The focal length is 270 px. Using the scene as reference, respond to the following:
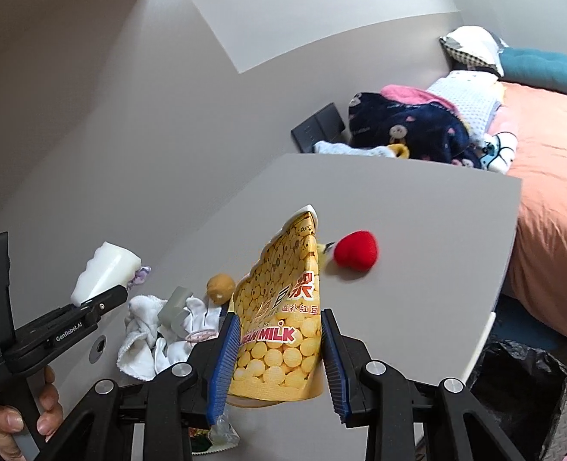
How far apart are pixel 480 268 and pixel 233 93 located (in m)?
0.53

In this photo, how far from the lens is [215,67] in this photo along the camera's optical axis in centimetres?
45.8

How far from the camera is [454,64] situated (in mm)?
1197

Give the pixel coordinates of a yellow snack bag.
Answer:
(279,321)

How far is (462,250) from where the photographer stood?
0.731ft

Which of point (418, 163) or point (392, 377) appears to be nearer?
point (392, 377)

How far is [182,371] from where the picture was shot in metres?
0.07

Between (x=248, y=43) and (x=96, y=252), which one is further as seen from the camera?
(x=248, y=43)

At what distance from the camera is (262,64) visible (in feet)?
1.70

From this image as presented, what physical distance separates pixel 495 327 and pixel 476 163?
0.62 metres

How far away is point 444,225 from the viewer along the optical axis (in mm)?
256

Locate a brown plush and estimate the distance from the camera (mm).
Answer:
(221, 287), 313 mm

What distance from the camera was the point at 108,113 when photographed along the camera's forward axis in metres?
0.36

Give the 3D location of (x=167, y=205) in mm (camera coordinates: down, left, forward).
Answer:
(-52, 222, 474)

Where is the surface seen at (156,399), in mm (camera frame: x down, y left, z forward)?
(45, 35, 55)

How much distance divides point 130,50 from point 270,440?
60.0 centimetres

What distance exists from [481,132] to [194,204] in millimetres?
802

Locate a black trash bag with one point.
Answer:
[516,385]

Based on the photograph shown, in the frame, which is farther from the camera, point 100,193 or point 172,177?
point 172,177

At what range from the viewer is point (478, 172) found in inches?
11.15

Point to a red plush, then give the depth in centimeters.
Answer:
(355,249), 26.1 centimeters
